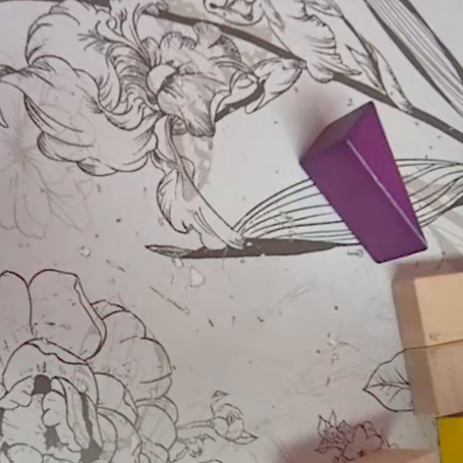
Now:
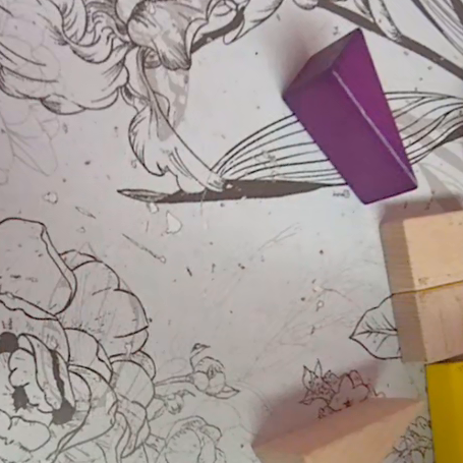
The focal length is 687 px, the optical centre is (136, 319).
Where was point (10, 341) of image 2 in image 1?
[44, 383]
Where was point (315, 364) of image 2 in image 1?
[330, 414]
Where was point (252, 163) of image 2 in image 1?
[271, 223]
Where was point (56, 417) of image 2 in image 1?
[84, 456]
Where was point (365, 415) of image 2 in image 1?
out of view
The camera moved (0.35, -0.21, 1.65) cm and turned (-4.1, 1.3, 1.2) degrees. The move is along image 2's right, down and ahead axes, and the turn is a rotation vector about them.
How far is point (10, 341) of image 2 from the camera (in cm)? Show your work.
In image 1: (44, 383)
Lens distortion: small
Without the rotation = (44, 383) rotated by (4.1, -1.3, -1.2) degrees = (29, 336)
Shift in x = 29 - 10 = 19 px
Pixels from centre = 29 - 136 = -107 px
Depth = (focal length * move right - pixels from centre * move ahead) / shift = (687 * 0.35 - (-107) * 1.65) / 19 = (240.45 - (-176.55)) / 19 = 417 / 19 = 21.9 cm
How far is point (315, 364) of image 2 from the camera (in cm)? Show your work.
In image 1: (330, 414)
Lens distortion: small, but non-square pixels can throw off triangulation
Depth ~ 28.1 cm
